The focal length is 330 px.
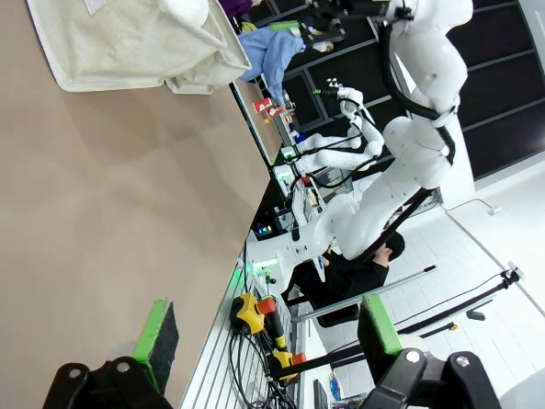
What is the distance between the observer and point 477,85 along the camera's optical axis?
3612mm

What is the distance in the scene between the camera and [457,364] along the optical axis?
8.4cm

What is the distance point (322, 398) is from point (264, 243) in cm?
59.5

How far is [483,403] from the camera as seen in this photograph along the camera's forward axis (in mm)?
67

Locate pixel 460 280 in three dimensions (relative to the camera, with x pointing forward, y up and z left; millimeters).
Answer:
(2869, -739, -1863)

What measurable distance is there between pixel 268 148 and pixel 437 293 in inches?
85.78

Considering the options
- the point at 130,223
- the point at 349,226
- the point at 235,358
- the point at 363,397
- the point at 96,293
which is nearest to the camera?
the point at 96,293

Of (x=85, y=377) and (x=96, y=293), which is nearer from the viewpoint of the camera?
(x=85, y=377)

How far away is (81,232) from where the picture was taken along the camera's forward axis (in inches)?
9.84

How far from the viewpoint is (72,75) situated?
0.908ft

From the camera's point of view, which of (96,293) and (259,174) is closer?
(96,293)

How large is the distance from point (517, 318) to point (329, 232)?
2315 millimetres

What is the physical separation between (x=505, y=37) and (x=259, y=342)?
4.834 m

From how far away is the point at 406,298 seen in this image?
3.085 metres

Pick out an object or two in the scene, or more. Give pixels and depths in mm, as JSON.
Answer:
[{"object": "basket", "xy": [136, 42], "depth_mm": 281}]

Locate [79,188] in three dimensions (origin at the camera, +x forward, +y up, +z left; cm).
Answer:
(26.5, 1.5, 17.3)

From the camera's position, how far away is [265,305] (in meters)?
0.788

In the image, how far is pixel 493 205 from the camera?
11.689ft
